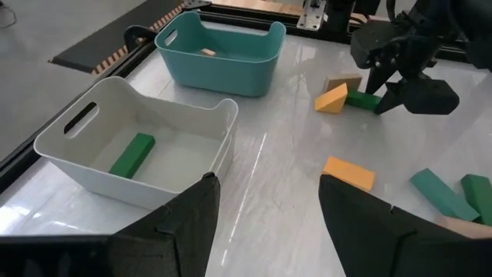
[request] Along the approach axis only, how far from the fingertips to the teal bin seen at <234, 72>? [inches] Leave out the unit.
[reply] 12.6
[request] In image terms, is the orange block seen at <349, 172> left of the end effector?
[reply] no
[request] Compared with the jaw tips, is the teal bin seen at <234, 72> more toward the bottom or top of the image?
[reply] top
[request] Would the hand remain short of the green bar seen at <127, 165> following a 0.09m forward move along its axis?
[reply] yes
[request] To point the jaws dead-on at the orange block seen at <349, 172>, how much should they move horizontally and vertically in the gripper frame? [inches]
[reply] 4.8 right and 3.8 down
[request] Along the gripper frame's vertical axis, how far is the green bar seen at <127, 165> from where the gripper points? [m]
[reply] 0.092 down
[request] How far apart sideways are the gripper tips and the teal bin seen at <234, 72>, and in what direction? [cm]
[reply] 3.3 left
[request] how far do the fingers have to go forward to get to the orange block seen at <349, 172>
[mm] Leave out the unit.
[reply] 198
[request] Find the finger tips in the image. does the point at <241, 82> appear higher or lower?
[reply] higher
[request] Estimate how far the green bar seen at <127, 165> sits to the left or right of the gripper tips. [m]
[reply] 0.177 left
